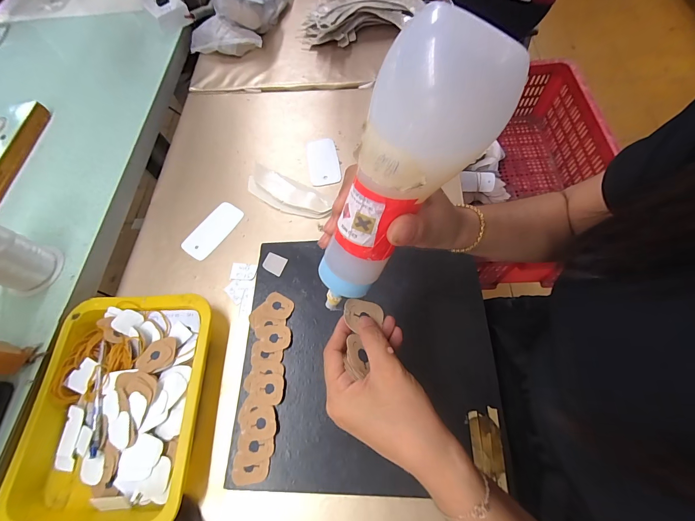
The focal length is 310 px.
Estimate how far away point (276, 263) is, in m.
0.44
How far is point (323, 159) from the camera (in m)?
0.54
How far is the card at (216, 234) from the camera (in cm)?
50.2
